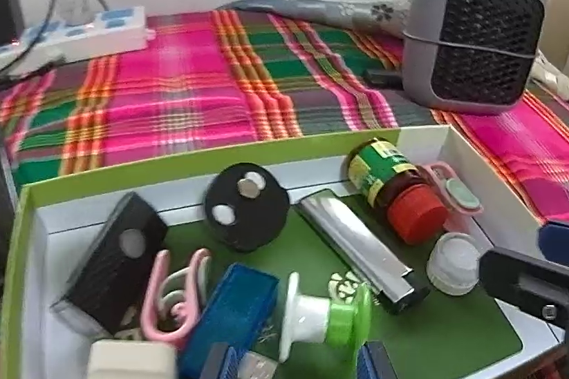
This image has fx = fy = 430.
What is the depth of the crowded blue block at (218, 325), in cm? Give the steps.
Actual size ≈ 2.3 cm
Endpoints: (200, 316), (253, 344)
Size in the image = √((253 - 200)² + (344 - 316)²) = 60 px
Depth = focal length · actual size / size in the image = 430 · 2.3 / 60 = 16.5 cm
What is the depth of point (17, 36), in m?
0.317
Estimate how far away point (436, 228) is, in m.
0.204
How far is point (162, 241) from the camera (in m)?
0.191
